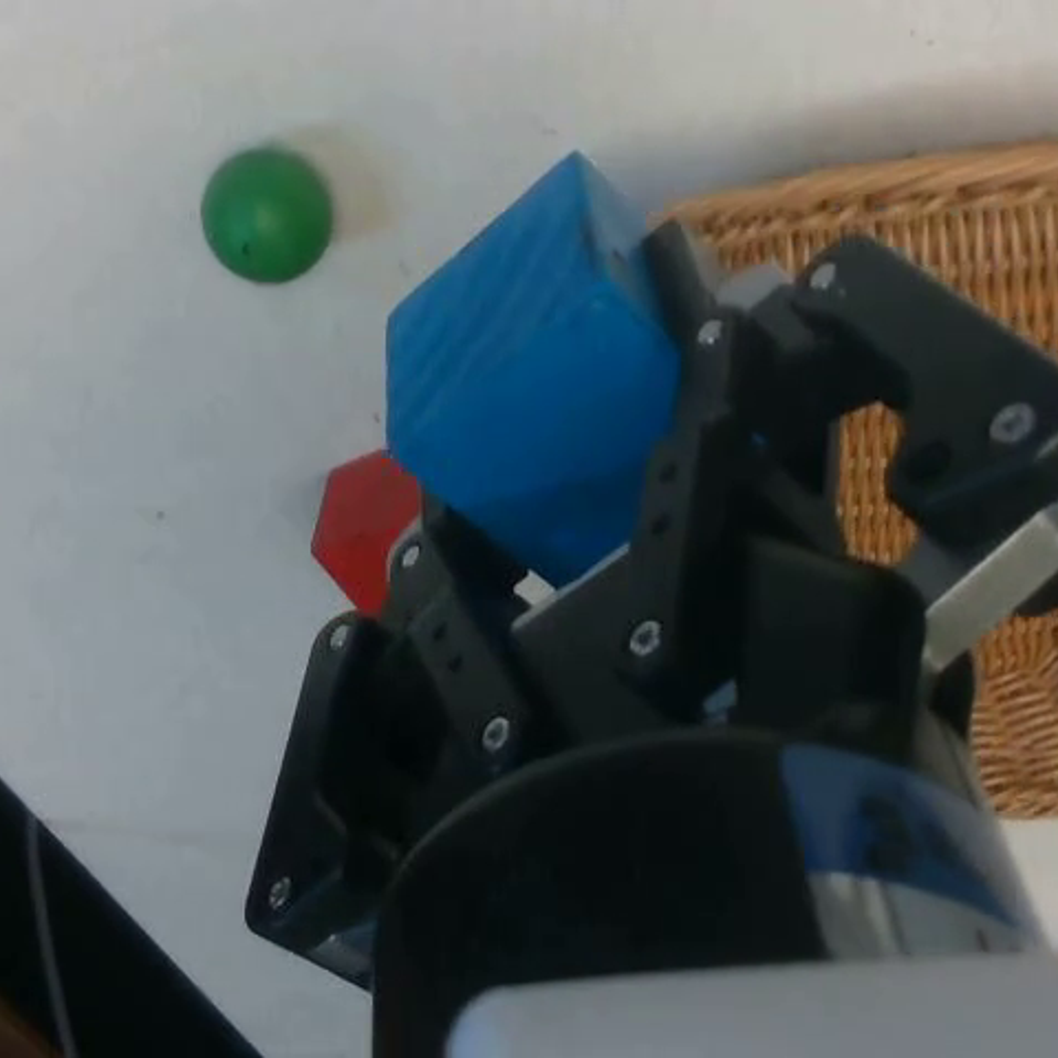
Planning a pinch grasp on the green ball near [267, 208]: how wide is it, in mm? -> Looks like 42 mm.
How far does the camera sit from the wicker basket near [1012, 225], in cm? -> I'd say 42.6 cm.
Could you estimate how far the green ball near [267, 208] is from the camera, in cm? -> The depth is 42.8 cm.
